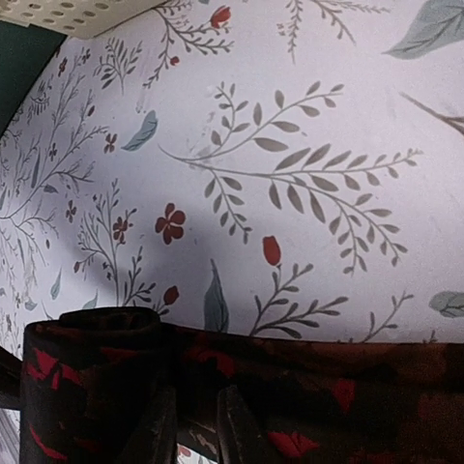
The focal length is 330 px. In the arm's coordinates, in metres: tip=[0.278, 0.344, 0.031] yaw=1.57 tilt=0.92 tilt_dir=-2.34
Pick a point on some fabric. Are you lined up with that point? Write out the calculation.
Fabric: pixel (327, 401)
Where the gripper would land if lowered straight down: (196, 398)
Error right in the picture ≈ 0.040 m
Error up in the picture ≈ 0.004 m
Picture right, in the arm's axes = (cos(yaw), sin(yaw)) = (cos(1.57), sin(1.57)) = (0.001, 1.000)
Picture up, in the arm's axes = (-sin(yaw), cos(yaw)) = (-1.000, 0.001)
Move = error right × picture right + error up × picture up = 0.040 × (0.001, 1.000) + 0.004 × (-1.000, 0.001) = (-0.004, 0.040) m
Target = tip + move = (0.278, 0.344) + (-0.004, 0.040) = (0.274, 0.384) m
Distance to move = √((-0.004)² + 0.040²) = 0.040 m
Lined up (within 0.02 m)? 0.040 ≥ 0.02, so no
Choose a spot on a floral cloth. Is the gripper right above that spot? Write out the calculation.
Floral cloth: pixel (273, 168)
Where the gripper would land if lowered straight down: (196, 398)
Error right in the picture ≈ 0.019 m
Error up in the picture ≈ 0.072 m
Picture right, in the arm's axes = (cos(yaw), sin(yaw)) = (cos(1.57), sin(1.57)) = (0.001, 1.000)
Picture up, in the arm's axes = (-sin(yaw), cos(yaw)) = (-1.000, 0.001)
Move = error right × picture right + error up × picture up = 0.019 × (0.001, 1.000) + 0.072 × (-1.000, 0.001) = (-0.072, 0.019) m
Target = tip + move = (0.278, 0.344) + (-0.072, 0.019) = (0.206, 0.363) m
Distance to move = √((-0.072)² + 0.019²) = 0.074 m
Lined up (within 0.02 m)? 0.074 ≥ 0.02, so no
